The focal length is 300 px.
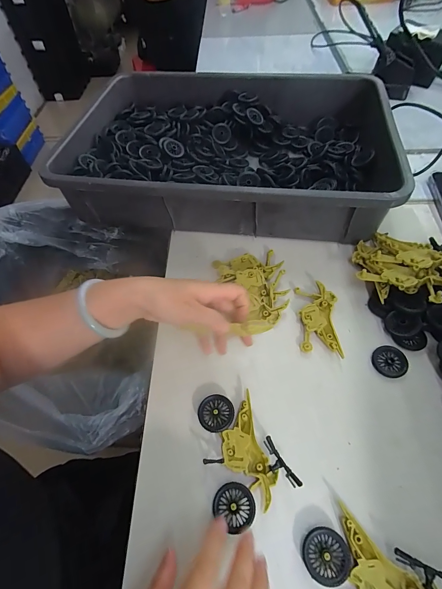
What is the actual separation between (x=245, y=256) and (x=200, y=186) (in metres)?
0.115

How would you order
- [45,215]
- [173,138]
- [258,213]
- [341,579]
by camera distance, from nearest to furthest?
[341,579] < [258,213] < [173,138] < [45,215]

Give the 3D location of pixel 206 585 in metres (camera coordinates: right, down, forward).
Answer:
(-0.010, 0.197, 0.203)

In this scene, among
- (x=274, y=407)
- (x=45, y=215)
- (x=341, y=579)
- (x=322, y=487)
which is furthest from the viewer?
(x=45, y=215)

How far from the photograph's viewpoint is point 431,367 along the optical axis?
34.2cm

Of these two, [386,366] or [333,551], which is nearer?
[333,551]

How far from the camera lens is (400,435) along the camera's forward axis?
305 mm

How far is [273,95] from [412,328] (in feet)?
1.645

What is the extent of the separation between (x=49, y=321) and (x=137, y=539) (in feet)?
0.712

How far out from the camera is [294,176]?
1.536 feet

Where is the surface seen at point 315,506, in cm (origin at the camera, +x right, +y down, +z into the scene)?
(8.8, 19.7, 27.8)

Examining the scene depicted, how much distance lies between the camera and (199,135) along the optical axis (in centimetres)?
53.7

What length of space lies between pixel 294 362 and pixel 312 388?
0.114ft

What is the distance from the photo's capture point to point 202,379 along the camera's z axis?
0.347 m

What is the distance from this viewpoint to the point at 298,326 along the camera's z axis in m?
0.381

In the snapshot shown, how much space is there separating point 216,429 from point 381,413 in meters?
0.175

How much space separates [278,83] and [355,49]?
40.7cm

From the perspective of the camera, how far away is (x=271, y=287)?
393mm

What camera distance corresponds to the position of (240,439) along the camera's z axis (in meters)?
0.303

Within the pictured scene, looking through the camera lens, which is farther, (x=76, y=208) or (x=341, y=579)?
(x=76, y=208)

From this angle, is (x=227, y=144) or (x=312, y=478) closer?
(x=312, y=478)

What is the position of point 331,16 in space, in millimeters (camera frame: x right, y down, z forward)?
(376, -947, 1016)

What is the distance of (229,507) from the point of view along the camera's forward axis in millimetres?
271
